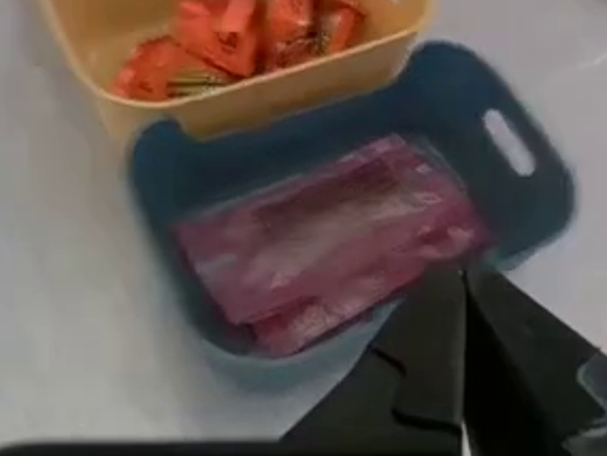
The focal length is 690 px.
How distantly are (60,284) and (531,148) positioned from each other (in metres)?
0.19

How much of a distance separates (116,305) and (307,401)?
83 mm

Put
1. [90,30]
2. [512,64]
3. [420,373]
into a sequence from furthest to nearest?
[512,64] > [90,30] > [420,373]

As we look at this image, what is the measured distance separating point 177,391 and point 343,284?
2.87 inches

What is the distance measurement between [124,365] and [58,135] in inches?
4.37

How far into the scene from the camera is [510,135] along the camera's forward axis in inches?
11.24

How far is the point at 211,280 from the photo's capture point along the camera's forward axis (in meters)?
0.28

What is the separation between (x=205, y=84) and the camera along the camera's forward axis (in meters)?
0.31

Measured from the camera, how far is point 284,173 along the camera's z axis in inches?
12.06

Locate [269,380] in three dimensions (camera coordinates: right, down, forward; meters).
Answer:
(-0.012, 0.057, 0.273)

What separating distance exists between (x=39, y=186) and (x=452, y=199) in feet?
0.57

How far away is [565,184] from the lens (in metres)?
0.26

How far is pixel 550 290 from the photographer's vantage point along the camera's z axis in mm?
303

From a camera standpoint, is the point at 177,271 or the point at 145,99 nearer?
the point at 177,271

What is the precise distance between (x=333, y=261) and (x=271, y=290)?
0.03 metres

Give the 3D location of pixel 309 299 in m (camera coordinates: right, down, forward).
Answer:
(0.003, 0.027, 0.276)

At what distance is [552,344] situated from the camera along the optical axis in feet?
0.24

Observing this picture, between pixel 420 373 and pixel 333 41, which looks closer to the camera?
pixel 420 373

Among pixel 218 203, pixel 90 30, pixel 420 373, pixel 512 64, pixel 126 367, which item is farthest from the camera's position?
pixel 512 64

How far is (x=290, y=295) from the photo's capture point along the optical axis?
0.904ft

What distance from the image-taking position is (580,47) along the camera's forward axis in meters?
0.38

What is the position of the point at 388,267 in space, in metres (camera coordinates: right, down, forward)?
(0.036, 0.016, 0.286)

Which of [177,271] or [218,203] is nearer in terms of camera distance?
[177,271]
